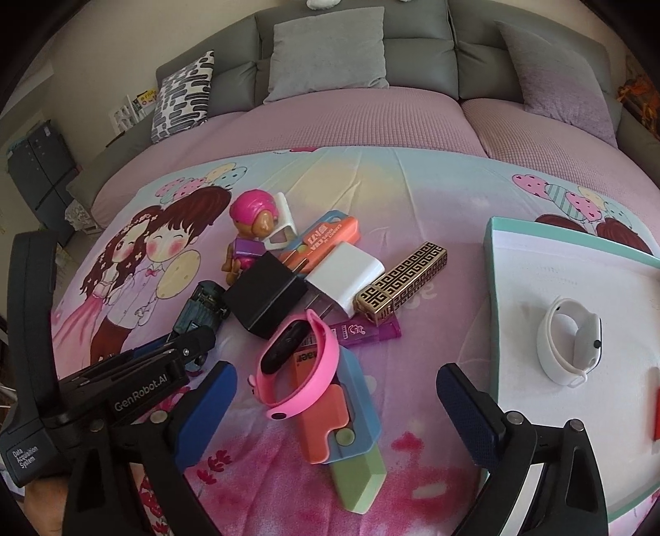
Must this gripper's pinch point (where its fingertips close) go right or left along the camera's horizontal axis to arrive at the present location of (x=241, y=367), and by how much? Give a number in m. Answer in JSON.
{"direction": "left", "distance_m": 0.068}

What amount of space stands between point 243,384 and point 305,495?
0.284ft

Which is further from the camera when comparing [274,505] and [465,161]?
[465,161]

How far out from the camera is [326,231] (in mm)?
203

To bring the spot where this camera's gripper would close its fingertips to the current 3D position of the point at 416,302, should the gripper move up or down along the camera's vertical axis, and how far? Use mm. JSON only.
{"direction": "up", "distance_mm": 28}

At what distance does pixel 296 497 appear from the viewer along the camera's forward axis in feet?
0.368

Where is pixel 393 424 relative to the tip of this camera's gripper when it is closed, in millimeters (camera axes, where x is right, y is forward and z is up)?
(33, 2, -41)

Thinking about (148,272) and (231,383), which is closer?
(231,383)

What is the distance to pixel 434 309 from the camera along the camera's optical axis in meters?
0.167

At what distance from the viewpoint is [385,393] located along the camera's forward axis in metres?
0.143

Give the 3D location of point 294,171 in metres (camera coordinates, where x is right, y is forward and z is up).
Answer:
(-0.052, 0.302, 0.156)

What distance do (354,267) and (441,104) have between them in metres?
0.586

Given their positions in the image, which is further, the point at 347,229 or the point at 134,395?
the point at 347,229

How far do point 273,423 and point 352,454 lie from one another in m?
0.058

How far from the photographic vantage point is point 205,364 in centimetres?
17.4

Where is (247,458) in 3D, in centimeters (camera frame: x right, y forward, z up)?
(-5.6, 13.0, -10.7)

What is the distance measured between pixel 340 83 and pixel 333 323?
2.448 ft

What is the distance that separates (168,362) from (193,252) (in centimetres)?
19.2

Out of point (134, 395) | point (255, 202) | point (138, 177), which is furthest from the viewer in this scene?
point (138, 177)

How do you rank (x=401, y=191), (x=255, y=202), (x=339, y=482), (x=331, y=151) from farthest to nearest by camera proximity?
(x=331, y=151)
(x=401, y=191)
(x=255, y=202)
(x=339, y=482)

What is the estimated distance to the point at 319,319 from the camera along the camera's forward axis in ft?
0.486

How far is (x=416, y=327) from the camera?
16.3 centimetres

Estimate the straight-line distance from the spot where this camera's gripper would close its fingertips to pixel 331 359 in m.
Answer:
0.004

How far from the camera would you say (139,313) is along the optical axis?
0.218m

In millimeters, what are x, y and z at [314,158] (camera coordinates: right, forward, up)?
(-27, 316, 184)

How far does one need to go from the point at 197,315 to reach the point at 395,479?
17.4 centimetres

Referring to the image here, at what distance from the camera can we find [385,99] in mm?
473
